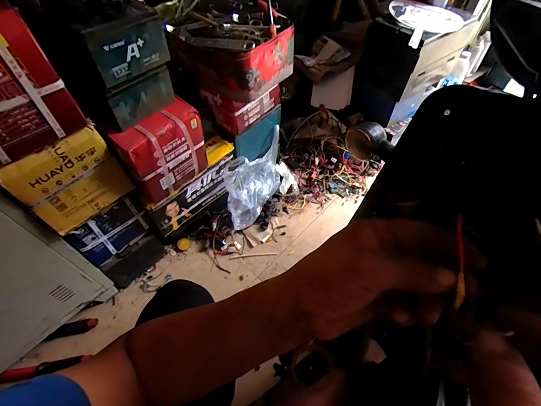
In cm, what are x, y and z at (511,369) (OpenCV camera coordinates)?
(13.8, 9.6, 16.4)

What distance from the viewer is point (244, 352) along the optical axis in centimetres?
24.7

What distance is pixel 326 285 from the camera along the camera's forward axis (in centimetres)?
21.4

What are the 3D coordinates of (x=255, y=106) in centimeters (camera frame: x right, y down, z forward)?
(-4.5, -28.7, 84.4)

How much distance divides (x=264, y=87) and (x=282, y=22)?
0.646ft

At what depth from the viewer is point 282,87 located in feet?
3.866

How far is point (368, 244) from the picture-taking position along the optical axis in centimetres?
23.3

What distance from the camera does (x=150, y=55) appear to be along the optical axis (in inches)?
22.83

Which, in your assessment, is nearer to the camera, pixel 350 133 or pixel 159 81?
pixel 350 133

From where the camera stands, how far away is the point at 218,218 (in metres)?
1.035

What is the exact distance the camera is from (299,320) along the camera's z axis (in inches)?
8.96

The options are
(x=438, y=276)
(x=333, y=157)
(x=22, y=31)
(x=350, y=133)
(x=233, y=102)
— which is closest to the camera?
(x=438, y=276)

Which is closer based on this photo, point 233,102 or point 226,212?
point 233,102

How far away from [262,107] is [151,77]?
0.353m

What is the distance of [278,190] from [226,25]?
56.4 cm

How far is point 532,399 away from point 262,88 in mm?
749

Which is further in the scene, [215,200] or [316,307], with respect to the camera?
[215,200]

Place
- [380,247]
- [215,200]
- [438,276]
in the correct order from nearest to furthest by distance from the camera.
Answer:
[438,276]
[380,247]
[215,200]

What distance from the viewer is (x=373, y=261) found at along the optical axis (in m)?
0.207

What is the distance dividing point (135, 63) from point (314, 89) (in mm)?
808

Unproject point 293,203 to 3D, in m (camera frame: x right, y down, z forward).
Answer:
(0.089, 0.001, 1.116)

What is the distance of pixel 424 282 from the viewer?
0.207 metres

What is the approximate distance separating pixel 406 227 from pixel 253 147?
0.812 meters
